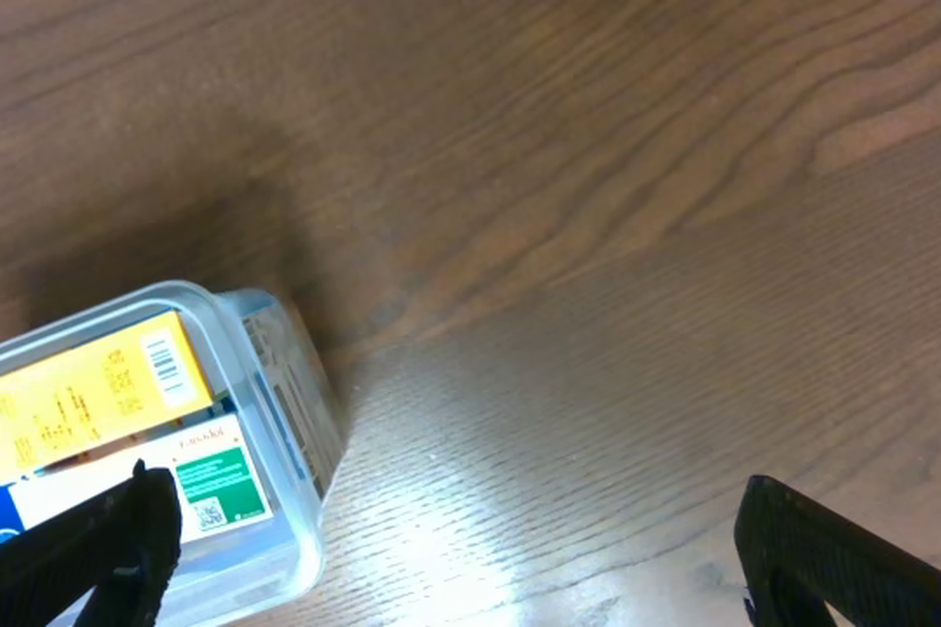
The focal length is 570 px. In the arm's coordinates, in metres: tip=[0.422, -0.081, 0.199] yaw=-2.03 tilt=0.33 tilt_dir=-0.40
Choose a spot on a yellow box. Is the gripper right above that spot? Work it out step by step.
Yellow box: pixel (119, 384)
Spot straight below the gripper: (466, 337)
Gap right in the image ≈ -0.134 m
Gap up in the image ≈ -0.007 m
Image right, in the arm's axes = (cos(yaw), sin(yaw)) = (cos(-2.03), sin(-2.03)) = (-0.443, -0.896)
Image up, in the arm's axes = (-sin(yaw), cos(yaw)) = (0.896, -0.443)
Move = gap right · image right + gap up · image up = -0.134 · (-0.443, -0.896) + (-0.007) · (0.896, -0.443) = (0.053, 0.123) m
New position = tip + move = (0.422, -0.081) + (0.053, 0.123) = (0.475, 0.042) m
Length of the move = √(0.053² + 0.123²) = 0.134 m
Lined up (within 0.02 m)? 0.134 ≥ 0.02, so no
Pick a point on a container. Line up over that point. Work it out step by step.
Container: pixel (250, 566)
Spot straight below the gripper: (466, 337)
Gap right in the image ≈ -0.097 m
Gap up in the image ≈ -0.098 m
Image right, in the arm's axes = (cos(yaw), sin(yaw)) = (cos(-2.03), sin(-2.03)) = (-0.443, -0.896)
Image up, in the arm's axes = (-sin(yaw), cos(yaw)) = (0.896, -0.443)
Move = gap right · image right + gap up · image up = -0.097 · (-0.443, -0.896) + (-0.098) · (0.896, -0.443) = (-0.045, 0.130) m
New position = tip + move = (0.422, -0.081) + (-0.045, 0.130) = (0.377, 0.049) m
Length of the move = √((-0.045)² + 0.130²) = 0.138 m
Already lined up (within 0.02 m)? 0.138 ≥ 0.02, so no
